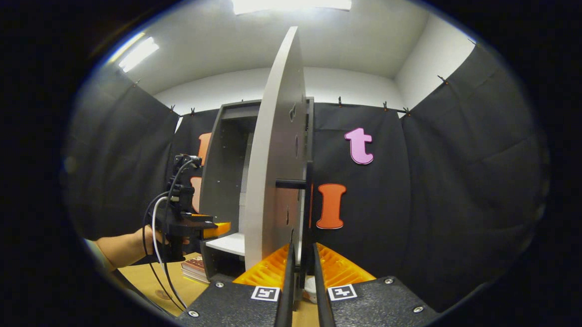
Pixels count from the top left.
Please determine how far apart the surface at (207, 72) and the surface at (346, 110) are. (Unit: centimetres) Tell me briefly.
It comes to 246 centimeters.
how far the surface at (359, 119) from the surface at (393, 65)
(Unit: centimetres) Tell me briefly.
It comes to 154 centimeters.
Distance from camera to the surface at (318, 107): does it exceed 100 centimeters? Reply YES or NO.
YES.
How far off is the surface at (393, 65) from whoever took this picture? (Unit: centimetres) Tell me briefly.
The camera is 150 centimeters from the surface at (393, 65).
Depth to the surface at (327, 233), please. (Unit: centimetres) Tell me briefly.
Somewhere near 98 centimeters.
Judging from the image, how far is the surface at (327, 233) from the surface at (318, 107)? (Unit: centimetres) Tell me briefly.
That's roughly 110 centimeters.
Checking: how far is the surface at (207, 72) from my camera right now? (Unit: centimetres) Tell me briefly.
Roughly 206 centimeters from the viewpoint.
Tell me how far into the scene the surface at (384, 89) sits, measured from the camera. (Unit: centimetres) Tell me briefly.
Depth: 167 centimeters.
